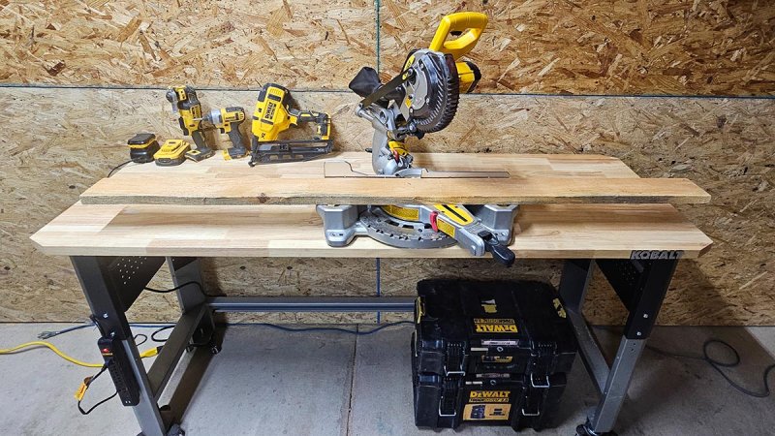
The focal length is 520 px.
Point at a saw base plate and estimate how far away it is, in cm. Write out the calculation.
Location: (404, 230)
Edges: (325, 226), (512, 226)
Size in pixels = 512 − 325 = 187 px
Physical size ≈ 48.3 cm
Depth = focal length × physical size / size in pixels = 520 × 48.3 / 187 = 134.3 cm
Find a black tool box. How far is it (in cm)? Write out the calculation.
Location: (492, 328)
Edges: (418, 323), (573, 336)
Size in pixels = √((573 − 418)² + (336 − 323)²) = 156 px
Physical size ≈ 50.7 cm
Depth = focal length × physical size / size in pixels = 520 × 50.7 / 156 = 169.0 cm
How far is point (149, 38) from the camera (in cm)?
170.1
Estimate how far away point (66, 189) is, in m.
1.941
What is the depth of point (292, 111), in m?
1.743
